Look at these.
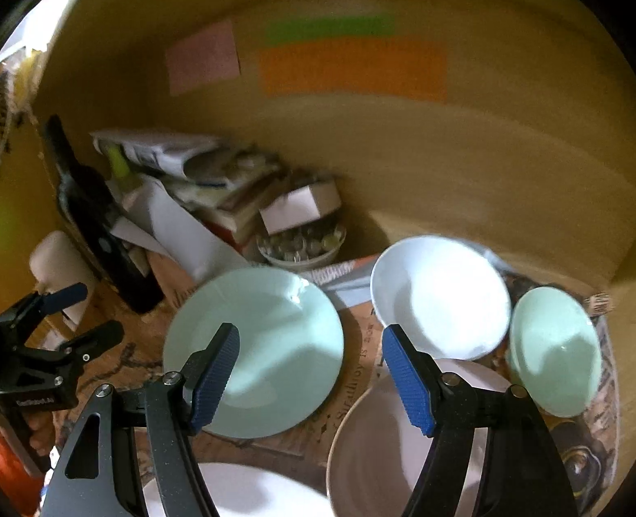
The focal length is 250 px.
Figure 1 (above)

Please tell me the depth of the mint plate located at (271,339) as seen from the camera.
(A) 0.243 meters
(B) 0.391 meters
A
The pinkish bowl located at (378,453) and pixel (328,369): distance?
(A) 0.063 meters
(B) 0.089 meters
B
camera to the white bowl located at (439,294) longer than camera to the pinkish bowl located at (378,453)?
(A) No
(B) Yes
B
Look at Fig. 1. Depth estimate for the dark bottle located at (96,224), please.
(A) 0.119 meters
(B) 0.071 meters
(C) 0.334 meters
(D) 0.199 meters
D
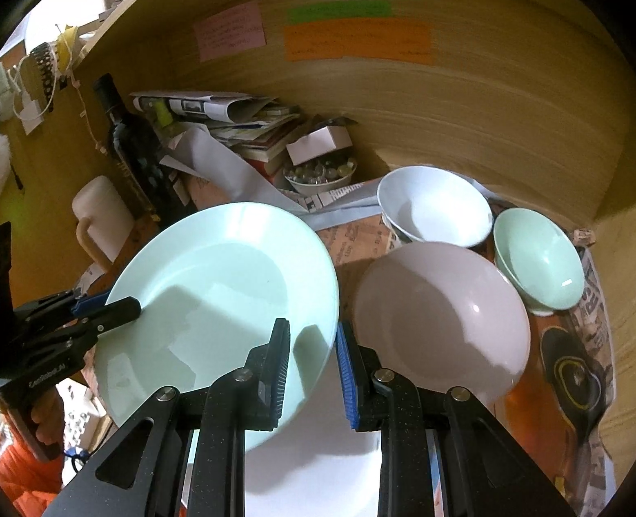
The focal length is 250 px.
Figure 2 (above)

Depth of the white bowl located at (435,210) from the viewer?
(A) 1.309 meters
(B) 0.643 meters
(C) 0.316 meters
C
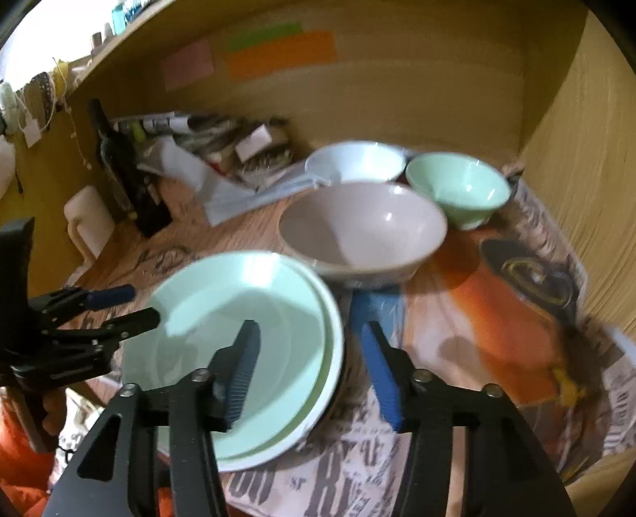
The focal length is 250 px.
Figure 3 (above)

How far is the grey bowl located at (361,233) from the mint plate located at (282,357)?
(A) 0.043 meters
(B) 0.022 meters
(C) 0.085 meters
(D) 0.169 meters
D
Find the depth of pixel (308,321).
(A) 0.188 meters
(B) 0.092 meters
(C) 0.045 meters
A
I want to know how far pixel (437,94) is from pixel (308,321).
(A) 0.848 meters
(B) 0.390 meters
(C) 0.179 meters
B
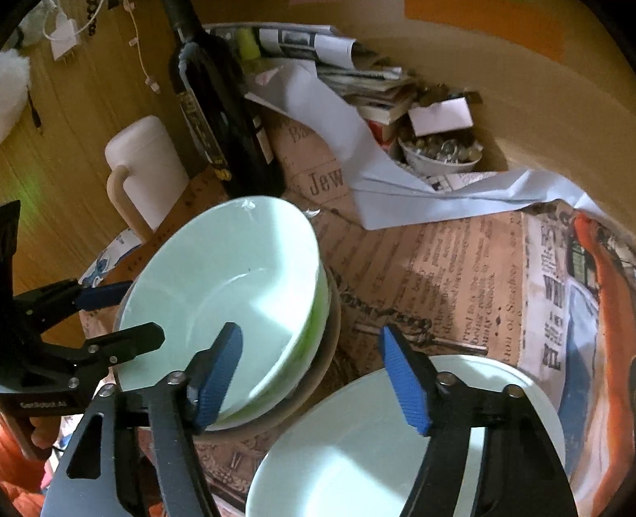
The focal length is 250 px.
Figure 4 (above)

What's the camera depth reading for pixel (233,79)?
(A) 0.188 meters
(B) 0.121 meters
A
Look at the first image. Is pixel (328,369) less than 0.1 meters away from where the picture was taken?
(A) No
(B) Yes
A
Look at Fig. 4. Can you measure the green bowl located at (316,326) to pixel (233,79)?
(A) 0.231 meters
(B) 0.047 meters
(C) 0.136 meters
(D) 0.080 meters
A
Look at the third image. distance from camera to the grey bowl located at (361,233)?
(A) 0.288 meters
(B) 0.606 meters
A
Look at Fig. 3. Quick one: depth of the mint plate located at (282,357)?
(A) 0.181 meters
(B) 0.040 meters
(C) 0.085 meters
A
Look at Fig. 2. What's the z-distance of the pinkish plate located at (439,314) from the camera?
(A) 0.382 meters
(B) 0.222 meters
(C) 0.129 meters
B
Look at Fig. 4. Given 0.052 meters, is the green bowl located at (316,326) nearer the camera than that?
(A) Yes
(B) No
B
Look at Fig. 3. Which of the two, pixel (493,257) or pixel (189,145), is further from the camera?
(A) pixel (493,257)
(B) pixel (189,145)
B
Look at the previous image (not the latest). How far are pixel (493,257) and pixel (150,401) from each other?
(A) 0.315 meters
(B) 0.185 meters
A
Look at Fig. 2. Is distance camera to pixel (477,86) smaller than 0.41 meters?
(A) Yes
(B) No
A
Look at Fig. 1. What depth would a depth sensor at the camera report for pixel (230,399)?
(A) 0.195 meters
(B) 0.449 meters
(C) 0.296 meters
A
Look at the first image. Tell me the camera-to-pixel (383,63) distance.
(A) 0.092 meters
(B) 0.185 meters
B
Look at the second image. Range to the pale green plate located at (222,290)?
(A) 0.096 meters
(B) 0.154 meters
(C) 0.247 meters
B
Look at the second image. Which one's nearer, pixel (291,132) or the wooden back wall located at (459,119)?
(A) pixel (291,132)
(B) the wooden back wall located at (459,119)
B
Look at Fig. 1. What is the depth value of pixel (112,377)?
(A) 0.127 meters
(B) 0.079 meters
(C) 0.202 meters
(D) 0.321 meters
C
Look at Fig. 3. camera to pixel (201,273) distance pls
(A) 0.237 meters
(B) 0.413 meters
A
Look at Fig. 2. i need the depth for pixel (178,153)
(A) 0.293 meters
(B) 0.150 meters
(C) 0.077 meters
A
